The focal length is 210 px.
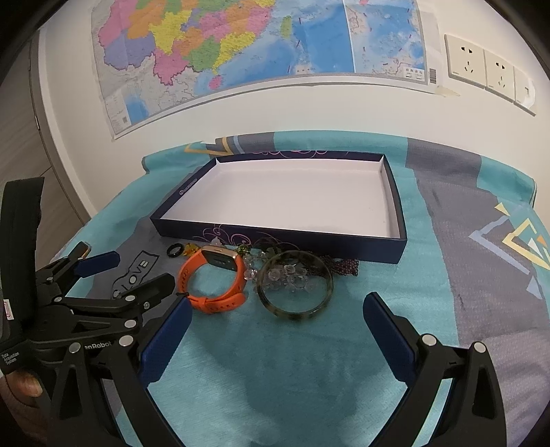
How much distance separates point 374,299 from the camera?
0.320 ft

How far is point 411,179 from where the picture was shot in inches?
10.25

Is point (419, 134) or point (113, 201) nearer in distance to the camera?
point (419, 134)

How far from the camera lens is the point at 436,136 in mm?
268

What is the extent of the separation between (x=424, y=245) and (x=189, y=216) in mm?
296

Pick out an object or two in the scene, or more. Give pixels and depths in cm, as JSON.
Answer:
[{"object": "orange watch", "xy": [215, 281], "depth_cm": 19.5}, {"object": "empty box", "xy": [395, 219], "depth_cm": 19.2}]

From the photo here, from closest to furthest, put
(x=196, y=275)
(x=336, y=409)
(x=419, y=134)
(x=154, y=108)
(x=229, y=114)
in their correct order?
1. (x=336, y=409)
2. (x=196, y=275)
3. (x=419, y=134)
4. (x=229, y=114)
5. (x=154, y=108)

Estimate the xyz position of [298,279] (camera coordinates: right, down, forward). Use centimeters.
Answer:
(1.9, 3.3, 16.9)

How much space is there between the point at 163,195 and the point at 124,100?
0.423 metres

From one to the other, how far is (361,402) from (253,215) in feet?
0.733

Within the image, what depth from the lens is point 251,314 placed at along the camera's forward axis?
0.163 meters

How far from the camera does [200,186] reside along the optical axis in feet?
1.079

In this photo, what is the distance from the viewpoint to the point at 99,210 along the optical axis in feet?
3.167

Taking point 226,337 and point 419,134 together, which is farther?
point 419,134

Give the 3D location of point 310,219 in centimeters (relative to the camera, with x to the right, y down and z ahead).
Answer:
(3.9, -2.0, 23.4)

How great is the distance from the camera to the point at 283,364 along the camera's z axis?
12.9 centimetres

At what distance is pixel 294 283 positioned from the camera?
0.554 ft

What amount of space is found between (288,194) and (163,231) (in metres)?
0.174
